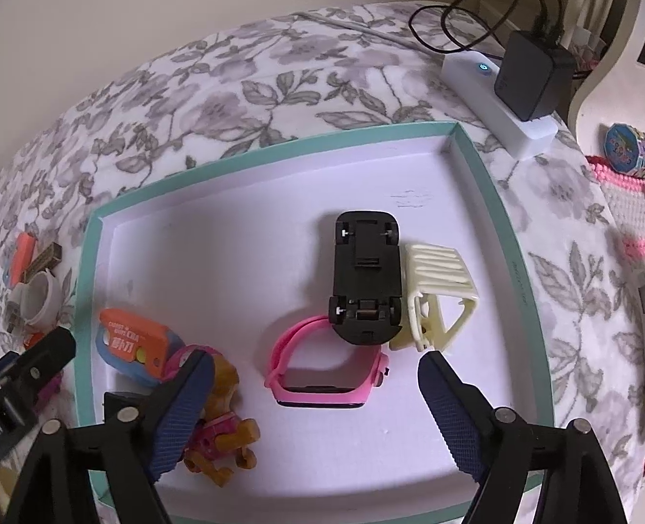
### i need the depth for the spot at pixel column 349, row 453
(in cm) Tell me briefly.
Depth: 14.1 centimetres.

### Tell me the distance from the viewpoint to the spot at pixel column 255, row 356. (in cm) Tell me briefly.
Roughly 16.7 centimetres.

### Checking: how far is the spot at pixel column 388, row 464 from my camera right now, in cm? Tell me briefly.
About 13.6 centimetres.

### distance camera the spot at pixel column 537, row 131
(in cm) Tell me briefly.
Roughly 17.1 centimetres.

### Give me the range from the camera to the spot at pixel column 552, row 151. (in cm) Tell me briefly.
19.4 centimetres, roughly.

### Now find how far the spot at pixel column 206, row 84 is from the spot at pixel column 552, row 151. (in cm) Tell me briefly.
It's about 35.0 centimetres.

